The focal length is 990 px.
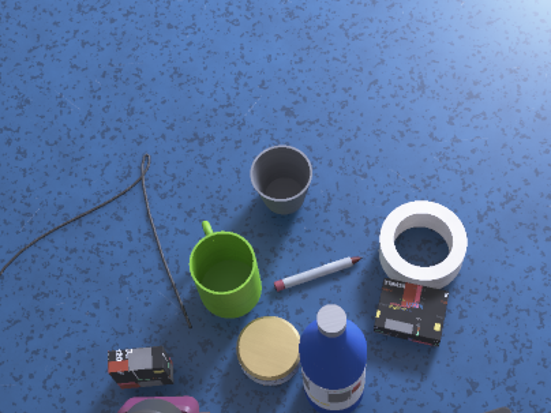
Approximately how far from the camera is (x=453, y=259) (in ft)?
4.274

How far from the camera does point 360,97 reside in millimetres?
1460

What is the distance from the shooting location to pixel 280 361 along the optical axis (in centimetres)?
127.6

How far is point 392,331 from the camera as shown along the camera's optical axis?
1.297 m

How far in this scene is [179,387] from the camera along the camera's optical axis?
4.281 feet

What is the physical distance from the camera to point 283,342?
50.60 inches

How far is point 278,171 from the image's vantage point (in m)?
1.397

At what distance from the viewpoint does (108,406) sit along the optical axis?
1300 millimetres

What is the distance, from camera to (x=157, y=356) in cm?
123.4

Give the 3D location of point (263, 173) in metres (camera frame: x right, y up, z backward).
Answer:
(-0.017, 0.046, -1.381)

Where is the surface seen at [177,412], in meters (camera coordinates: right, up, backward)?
(-0.096, -0.202, -0.976)
